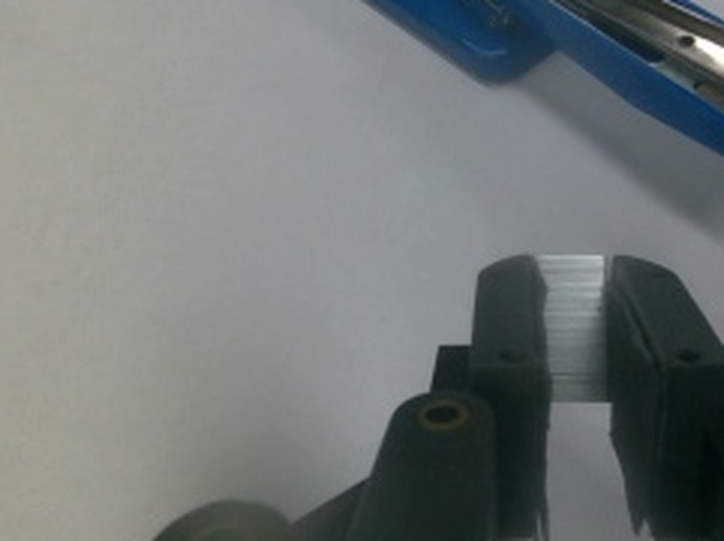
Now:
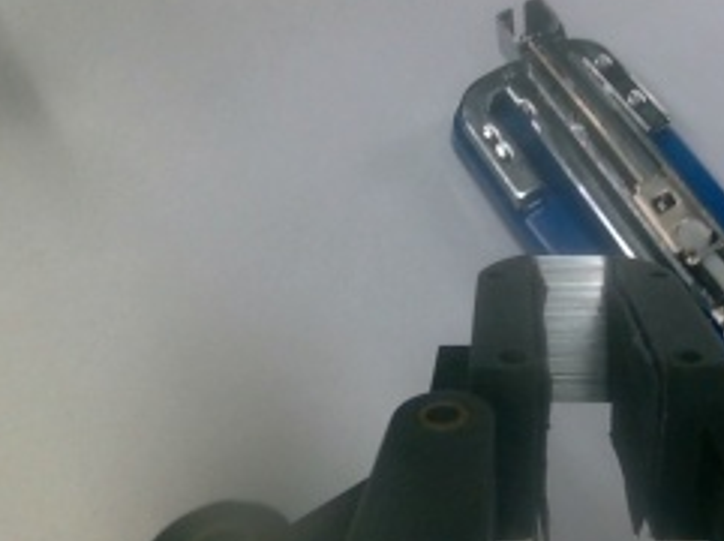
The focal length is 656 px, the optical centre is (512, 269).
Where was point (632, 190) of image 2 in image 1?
out of view
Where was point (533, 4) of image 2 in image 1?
out of view
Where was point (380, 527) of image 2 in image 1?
on the gripper
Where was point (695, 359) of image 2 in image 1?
on the gripper
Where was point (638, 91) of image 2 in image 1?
out of view
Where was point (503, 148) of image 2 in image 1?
out of view
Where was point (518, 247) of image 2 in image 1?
out of view
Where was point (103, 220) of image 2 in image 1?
out of view
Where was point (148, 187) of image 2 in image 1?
[31, 18]
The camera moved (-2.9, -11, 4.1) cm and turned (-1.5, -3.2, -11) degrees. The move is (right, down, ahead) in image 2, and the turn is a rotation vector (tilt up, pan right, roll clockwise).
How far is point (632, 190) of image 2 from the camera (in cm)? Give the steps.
Same point in image 1: out of view, so can't triangulate
Estimated depth ≈ 16.3 cm
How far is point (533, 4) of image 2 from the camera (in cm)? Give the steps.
Same point in image 1: out of view, so can't triangulate
Estimated depth ≈ 18.3 cm
